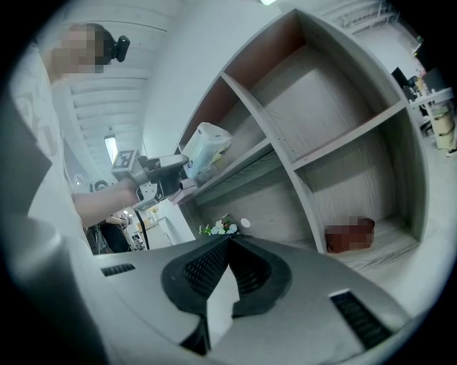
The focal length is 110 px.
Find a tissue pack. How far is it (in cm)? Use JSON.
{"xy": [206, 149], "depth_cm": 23.8}
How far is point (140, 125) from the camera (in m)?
1.533
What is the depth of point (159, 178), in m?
0.250
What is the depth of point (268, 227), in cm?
39.9
